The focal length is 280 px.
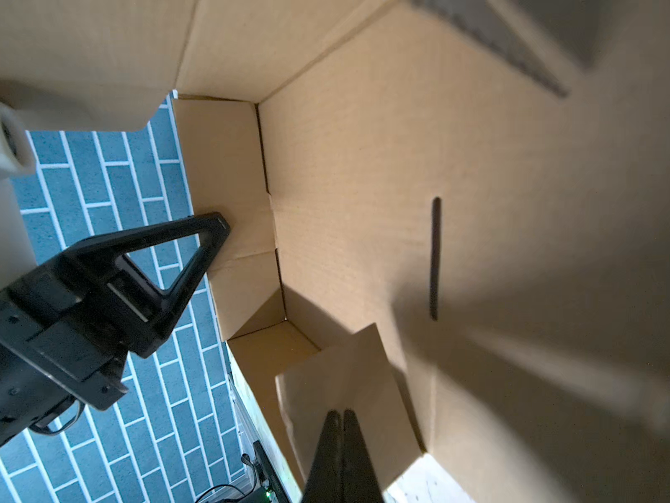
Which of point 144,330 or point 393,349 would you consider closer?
point 393,349

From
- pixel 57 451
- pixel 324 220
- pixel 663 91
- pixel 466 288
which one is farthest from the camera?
pixel 57 451

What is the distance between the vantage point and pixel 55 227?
480 millimetres

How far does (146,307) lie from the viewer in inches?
6.46

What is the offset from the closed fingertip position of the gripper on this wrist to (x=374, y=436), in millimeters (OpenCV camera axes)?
(15, 13, 14)

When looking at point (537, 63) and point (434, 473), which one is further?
point (434, 473)

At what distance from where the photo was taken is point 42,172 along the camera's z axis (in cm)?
46.6

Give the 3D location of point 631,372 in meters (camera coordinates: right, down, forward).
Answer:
(0.064, 0.024, 0.059)

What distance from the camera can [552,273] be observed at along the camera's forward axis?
0.068 m

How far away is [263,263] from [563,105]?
187mm

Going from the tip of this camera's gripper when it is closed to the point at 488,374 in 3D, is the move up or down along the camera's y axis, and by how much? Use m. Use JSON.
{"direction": "up", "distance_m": 0.018}

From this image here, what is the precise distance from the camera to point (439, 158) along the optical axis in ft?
0.280

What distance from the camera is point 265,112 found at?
7.38 inches

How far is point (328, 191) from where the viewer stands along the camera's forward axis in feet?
0.455

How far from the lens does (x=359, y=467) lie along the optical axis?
0.221 ft

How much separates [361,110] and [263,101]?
4.04 inches

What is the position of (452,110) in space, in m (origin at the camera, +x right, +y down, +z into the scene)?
(0.033, -0.037, 0.080)

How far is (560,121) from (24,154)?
228 millimetres

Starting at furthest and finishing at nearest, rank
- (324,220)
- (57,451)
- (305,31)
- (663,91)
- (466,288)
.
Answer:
(57,451)
(324,220)
(305,31)
(466,288)
(663,91)

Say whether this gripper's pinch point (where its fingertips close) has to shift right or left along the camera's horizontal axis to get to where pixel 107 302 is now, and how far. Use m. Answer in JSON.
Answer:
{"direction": "left", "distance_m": 0.121}

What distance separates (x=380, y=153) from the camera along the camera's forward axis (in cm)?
10.4

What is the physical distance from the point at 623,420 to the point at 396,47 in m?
0.110

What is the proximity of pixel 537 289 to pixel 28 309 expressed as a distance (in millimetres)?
189

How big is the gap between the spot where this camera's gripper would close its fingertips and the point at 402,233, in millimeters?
66

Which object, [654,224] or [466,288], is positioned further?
[466,288]

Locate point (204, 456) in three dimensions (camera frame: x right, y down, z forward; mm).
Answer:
(-313, 461, 664)

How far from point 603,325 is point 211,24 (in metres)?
0.141
